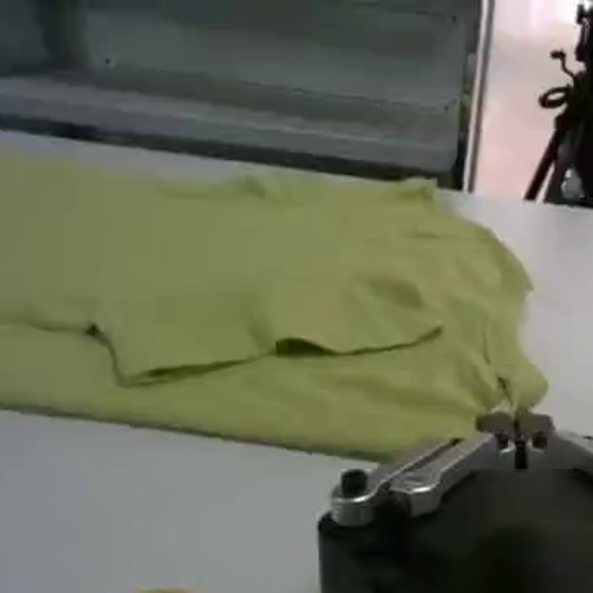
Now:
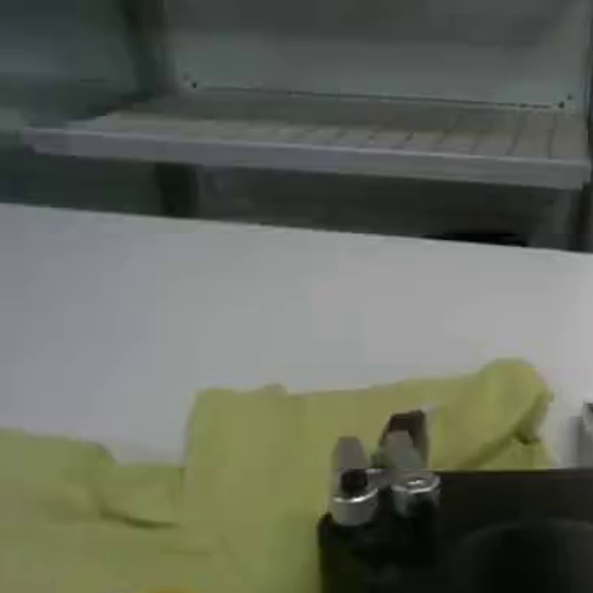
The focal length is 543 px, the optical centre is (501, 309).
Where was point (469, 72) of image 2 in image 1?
[367, 74]
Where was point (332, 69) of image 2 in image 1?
[243, 60]
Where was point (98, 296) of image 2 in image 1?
[56, 178]
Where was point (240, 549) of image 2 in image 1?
[165, 269]
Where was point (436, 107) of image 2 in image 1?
[337, 101]
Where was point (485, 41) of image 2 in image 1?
[382, 49]
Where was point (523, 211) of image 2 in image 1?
hidden
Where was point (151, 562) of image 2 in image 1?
[115, 270]
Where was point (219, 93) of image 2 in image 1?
[132, 72]
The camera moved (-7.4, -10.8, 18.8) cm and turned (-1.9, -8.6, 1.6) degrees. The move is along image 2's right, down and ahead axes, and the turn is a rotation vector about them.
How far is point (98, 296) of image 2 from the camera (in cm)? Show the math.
Match in image 1: (56, 178)
Lens distortion: too large to triangulate
Depth by eye ≈ 30.5 cm
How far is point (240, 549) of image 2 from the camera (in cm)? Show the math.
Match in image 1: (165, 269)
Lens distortion: small
With the camera's turn undone = (165, 269) rotated by (1.9, 8.6, -1.6) degrees = (267, 262)
Parallax in y = 262 − 549 = -287 px
Pixels from centre = 262 − 309 = -47 px
Depth = (focal length × move down − pixels from centre × move ahead) / parallax = (543 × (-10.8) − (-47) × 18.8) / (-287) = (-5864.4 − (-883.6)) / (-287) = -4980.8 / (-287) = 17.4 cm
